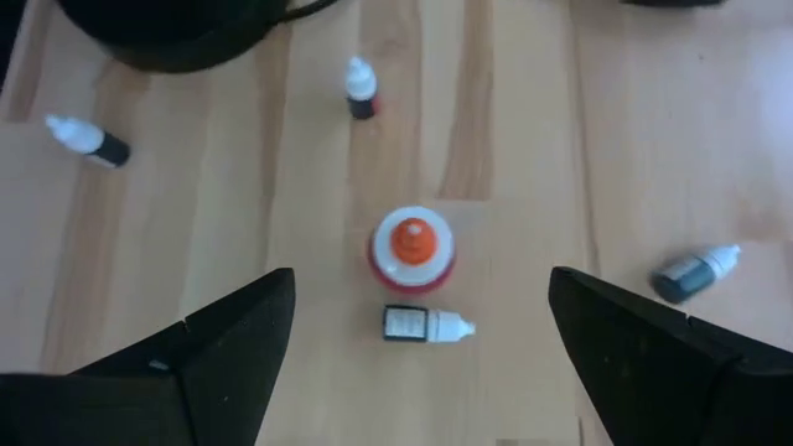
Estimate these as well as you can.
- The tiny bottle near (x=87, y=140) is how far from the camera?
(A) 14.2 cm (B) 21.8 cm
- (B)
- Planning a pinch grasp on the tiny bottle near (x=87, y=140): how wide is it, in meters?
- 0.017 m
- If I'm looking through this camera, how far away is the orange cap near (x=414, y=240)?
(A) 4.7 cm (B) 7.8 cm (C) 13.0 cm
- (C)
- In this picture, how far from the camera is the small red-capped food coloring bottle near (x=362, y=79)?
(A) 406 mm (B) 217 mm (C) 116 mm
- (B)
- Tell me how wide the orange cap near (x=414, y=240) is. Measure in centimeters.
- 1.5 cm
